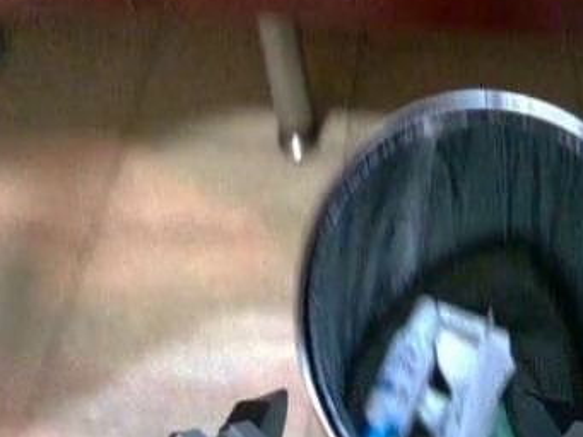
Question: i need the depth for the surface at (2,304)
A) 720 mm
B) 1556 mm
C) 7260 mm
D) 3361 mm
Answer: A)

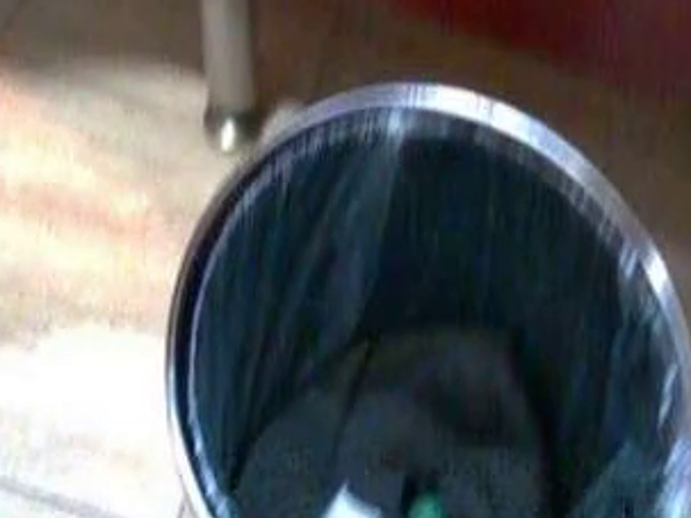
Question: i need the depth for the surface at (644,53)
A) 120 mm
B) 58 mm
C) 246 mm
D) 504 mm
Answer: D)

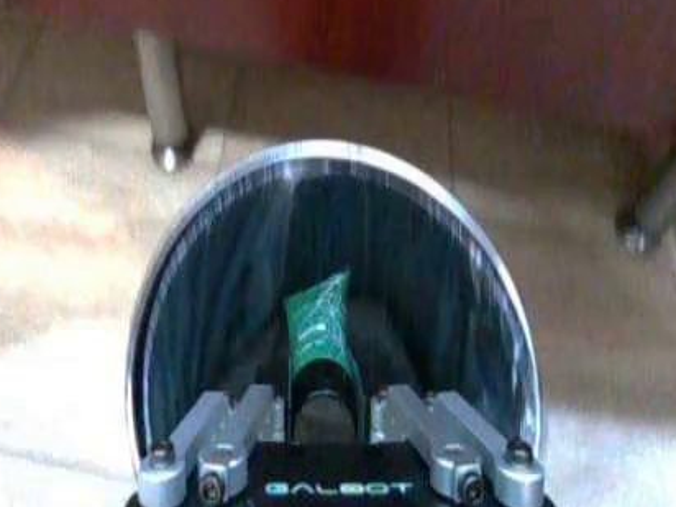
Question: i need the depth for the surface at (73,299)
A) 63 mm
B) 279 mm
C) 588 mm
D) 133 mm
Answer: C)

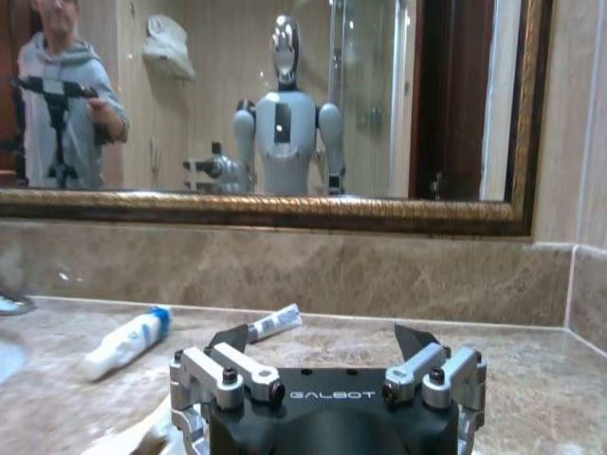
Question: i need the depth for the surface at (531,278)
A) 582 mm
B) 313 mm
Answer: A)

